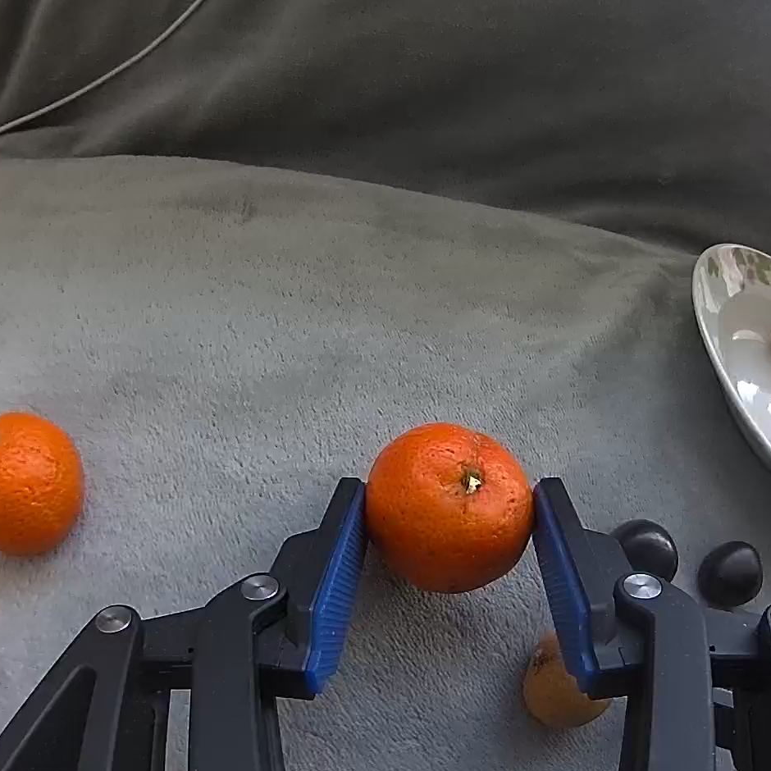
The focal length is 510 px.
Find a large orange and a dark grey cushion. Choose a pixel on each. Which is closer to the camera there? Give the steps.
Large orange: at (449, 503), depth ~ 10.1 cm
Dark grey cushion: at (513, 21), depth ~ 19.3 cm
Comparison: 10.1 < 19.3
Closer: large orange
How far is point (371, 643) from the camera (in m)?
0.111
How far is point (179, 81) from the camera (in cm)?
19.1
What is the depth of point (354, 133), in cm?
22.9
